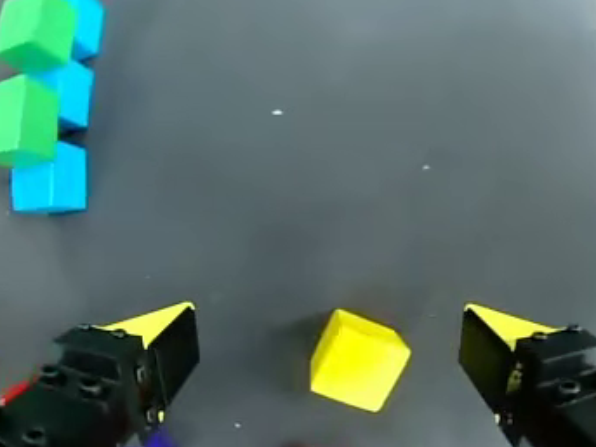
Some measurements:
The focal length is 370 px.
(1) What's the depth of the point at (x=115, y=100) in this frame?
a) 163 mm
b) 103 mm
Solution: a) 163 mm
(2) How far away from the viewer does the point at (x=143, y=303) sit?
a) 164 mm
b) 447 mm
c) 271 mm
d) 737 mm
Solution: a) 164 mm
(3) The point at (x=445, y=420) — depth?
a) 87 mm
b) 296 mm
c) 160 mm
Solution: c) 160 mm
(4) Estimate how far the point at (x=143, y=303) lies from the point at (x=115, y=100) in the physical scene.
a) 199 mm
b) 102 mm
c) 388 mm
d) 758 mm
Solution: b) 102 mm
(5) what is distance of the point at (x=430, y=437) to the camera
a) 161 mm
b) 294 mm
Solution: a) 161 mm
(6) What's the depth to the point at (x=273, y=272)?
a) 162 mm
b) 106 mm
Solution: a) 162 mm
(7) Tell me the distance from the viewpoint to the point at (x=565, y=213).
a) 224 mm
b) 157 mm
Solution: b) 157 mm
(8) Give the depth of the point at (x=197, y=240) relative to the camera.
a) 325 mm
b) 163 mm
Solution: b) 163 mm
